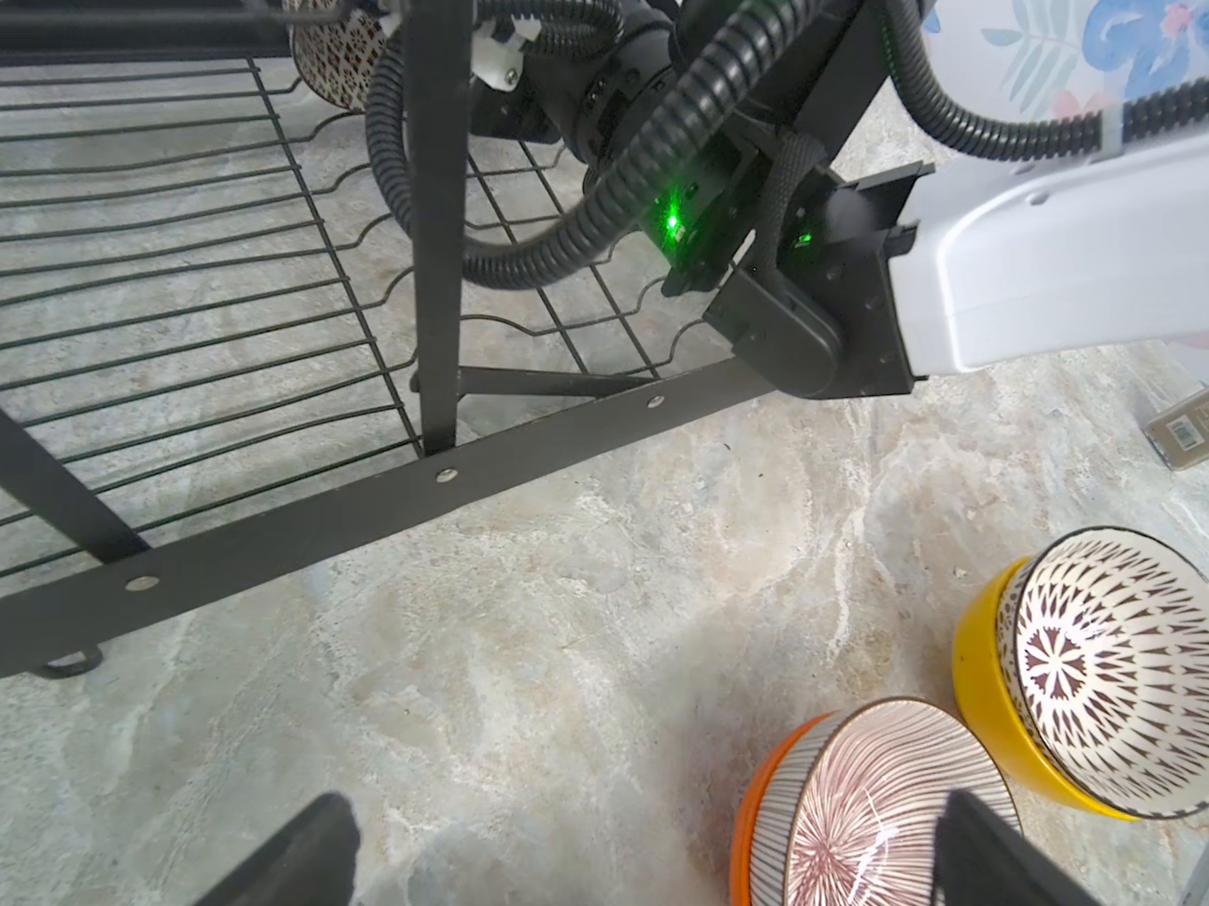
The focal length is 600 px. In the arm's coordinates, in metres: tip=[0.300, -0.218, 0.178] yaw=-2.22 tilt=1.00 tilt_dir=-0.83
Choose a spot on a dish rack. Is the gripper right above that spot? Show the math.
Dish rack: pixel (443, 479)
Where the gripper would land: (526, 833)
Offset right in the image ≈ -0.047 m
Offset up in the image ≈ 0.108 m
Image right, in the arm's axes = (cos(yaw), sin(yaw)) = (cos(-2.22), sin(-2.22)) = (-0.605, -0.797)
Image up, in the arm's axes = (-sin(yaw), cos(yaw)) = (0.797, -0.605)
Move = offset right · image right + offset up · image up = -0.047 · (-0.605, -0.797) + 0.108 · (0.797, -0.605) = (0.115, -0.028) m
New position = tip + move = (0.300, -0.218) + (0.115, -0.028) = (0.415, -0.246) m
Length of the move = √(0.115² + (-0.028)²) = 0.118 m
Lined up (within 0.02 m)? 0.118 ≥ 0.02, so no
